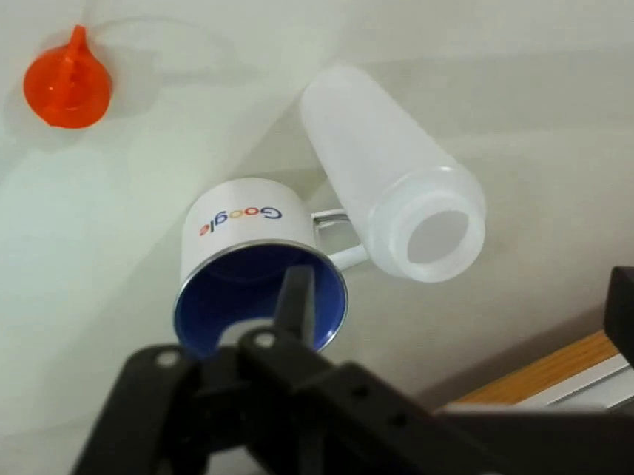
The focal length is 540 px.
If someone behind the camera can't find the white bottle located at [409, 193], should I say check to the left or right of the mug?

right

Would the mug need a longer hook than the white bottle located at [409, 193] to pull it in to the camera?

yes

Scanning the image from left to right, is the white bottle located at [409, 193] passed before the mug?

no

